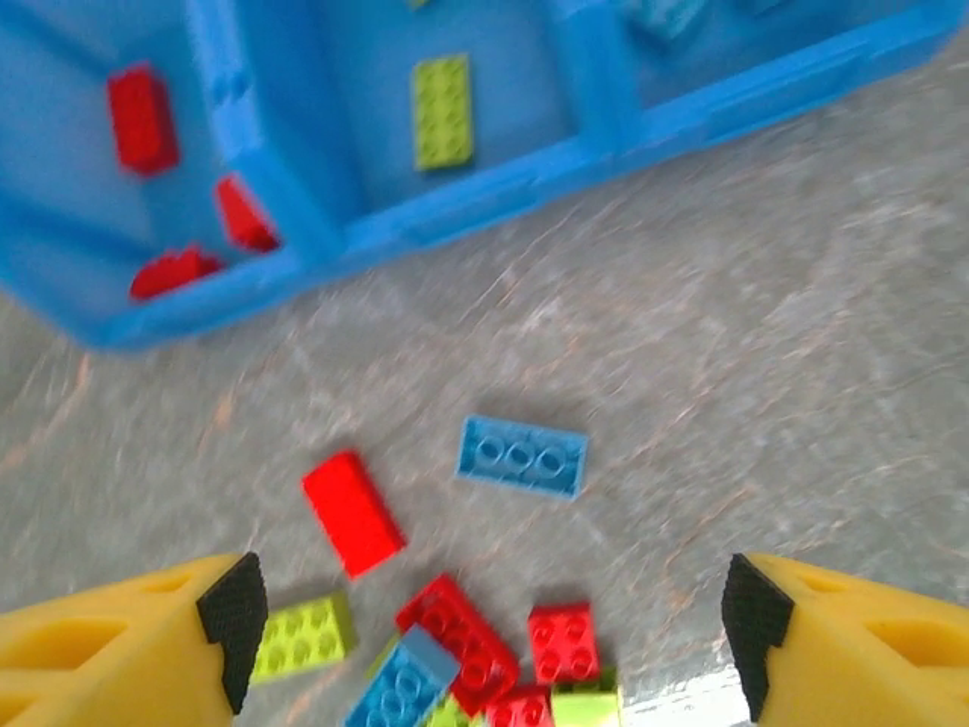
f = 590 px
From the wrist cam's point of view, where is the blue plastic bin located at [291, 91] relative to the gripper's aim, horizontally and vertically? -> 10.1cm to the left, then 6.4cm up.
Say how the jaws should travel, in their own frame, to arrive at the blue lego located at [415, 674]. -> 3.7cm to the left, then 18.8cm down, then 12.0cm forward.
Relative to the gripper, how far over to the left or right is the blue brick located at [506, 453]? -> 0.8cm to the right.
